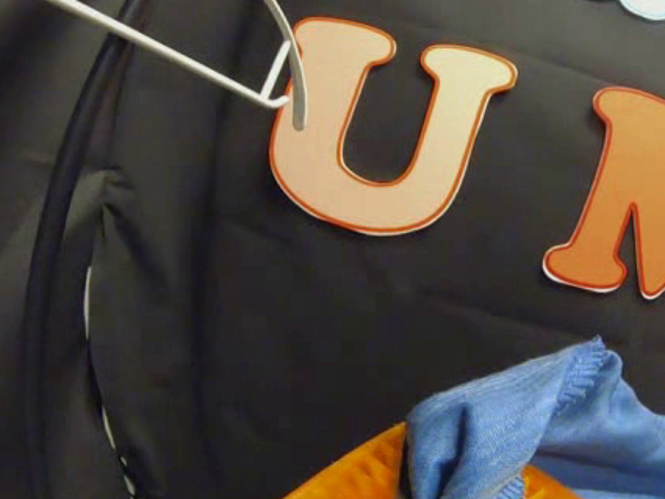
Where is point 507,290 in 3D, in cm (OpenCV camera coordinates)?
(21.4, 6.1, 59.3)

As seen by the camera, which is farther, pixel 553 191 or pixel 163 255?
pixel 163 255

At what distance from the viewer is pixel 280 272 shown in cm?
68.8

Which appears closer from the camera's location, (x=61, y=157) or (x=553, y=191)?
(x=61, y=157)

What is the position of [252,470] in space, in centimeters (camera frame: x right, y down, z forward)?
(-14.2, 39.6, 72.1)

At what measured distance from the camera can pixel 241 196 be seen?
709mm

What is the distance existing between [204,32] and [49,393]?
0.695 m

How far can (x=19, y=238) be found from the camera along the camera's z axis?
2.111 feet

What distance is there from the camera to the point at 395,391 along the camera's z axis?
63.6 centimetres

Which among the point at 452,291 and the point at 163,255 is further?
the point at 163,255

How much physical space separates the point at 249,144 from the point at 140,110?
0.213 m

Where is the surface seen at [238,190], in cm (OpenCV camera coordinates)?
(-13.7, -9.3, 71.1)

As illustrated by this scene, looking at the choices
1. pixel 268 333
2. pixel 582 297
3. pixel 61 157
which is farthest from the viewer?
pixel 268 333

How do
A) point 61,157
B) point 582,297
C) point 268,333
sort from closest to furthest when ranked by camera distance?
point 61,157, point 582,297, point 268,333

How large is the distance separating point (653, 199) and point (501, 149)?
8.57 inches

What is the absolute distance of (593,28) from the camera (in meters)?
0.563

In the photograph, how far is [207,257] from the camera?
29.19 inches

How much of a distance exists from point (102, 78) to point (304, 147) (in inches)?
16.18

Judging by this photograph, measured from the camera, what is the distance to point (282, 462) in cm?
70.3

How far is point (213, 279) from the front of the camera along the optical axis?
72.9 centimetres

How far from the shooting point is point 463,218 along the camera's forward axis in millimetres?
606

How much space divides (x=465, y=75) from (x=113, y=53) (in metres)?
0.475

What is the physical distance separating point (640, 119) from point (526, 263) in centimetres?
27.2
